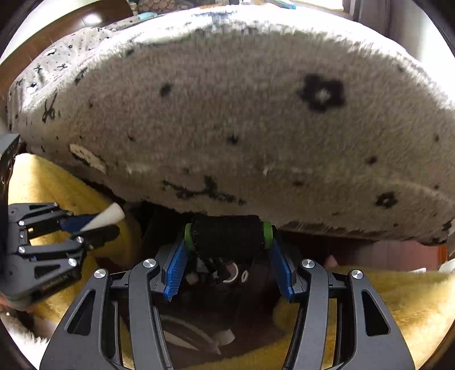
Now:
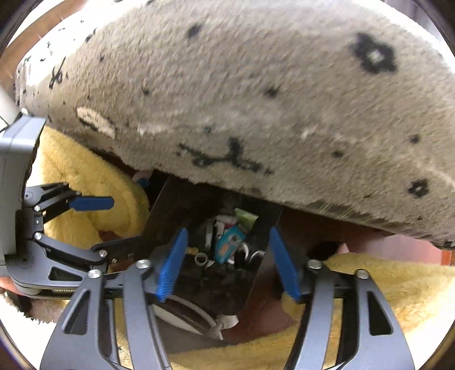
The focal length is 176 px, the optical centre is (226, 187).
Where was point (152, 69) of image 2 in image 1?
[135, 121]
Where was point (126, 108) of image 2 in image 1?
[115, 150]
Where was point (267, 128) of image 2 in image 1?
[234, 168]
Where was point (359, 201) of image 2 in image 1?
[329, 219]
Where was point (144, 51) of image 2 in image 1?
[127, 105]
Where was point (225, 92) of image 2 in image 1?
[195, 141]
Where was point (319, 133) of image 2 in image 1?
[278, 169]
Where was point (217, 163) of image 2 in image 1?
[197, 196]
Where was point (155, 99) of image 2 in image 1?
[139, 145]
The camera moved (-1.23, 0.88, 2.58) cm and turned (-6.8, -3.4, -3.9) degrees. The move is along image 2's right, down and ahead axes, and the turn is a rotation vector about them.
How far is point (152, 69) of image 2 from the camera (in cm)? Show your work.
Match in image 1: (135, 121)
Lens distortion: too large to triangulate
Depth ≈ 9.7 cm
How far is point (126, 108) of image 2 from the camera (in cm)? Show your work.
Match in image 1: (115, 150)
Lens distortion: too large to triangulate
Depth ≈ 14.0 cm
